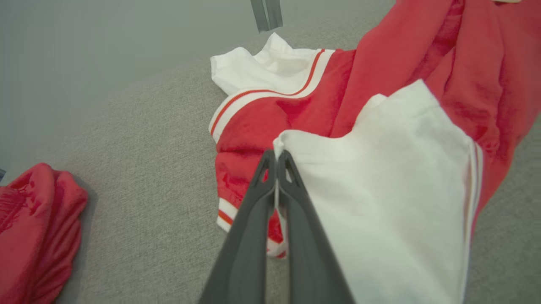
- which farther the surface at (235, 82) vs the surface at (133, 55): the surface at (133, 55)
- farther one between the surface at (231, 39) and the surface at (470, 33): the surface at (231, 39)
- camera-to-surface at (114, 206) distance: 17.9 cm
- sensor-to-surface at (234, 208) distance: 13.9 cm
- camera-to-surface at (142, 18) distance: 50.5 cm
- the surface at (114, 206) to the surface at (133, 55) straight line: 54.0 cm
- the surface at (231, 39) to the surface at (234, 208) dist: 59.9 cm
